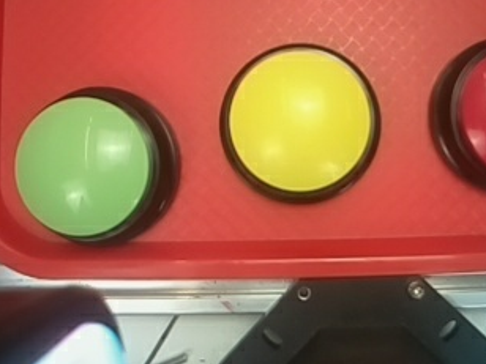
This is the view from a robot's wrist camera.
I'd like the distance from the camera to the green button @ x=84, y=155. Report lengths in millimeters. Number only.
261
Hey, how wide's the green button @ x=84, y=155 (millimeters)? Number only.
71
